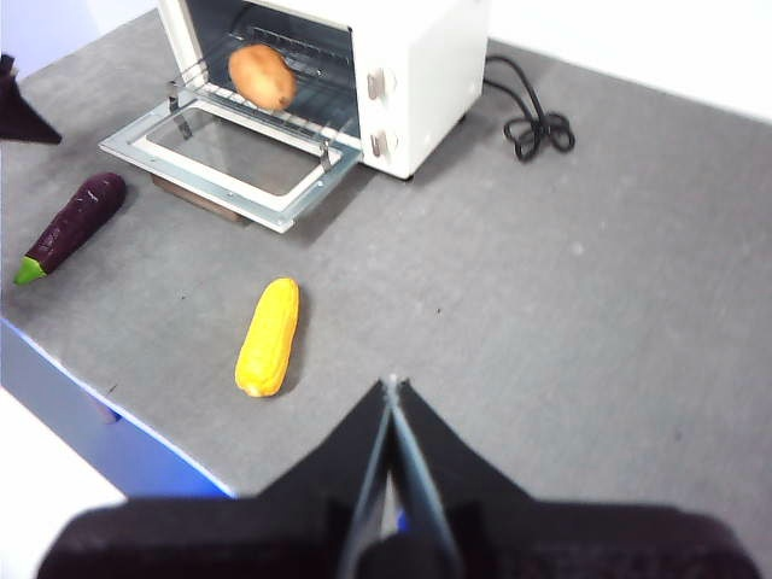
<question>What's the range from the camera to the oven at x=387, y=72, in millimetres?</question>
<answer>About 530 mm.</answer>
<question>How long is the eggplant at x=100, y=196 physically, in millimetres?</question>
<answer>About 166 mm.</answer>
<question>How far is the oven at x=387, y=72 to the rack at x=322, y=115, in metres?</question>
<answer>About 0.20 m.</answer>
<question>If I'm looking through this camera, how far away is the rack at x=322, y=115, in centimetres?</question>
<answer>About 71 cm.</answer>
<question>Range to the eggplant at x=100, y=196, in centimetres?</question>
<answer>About 63 cm.</answer>
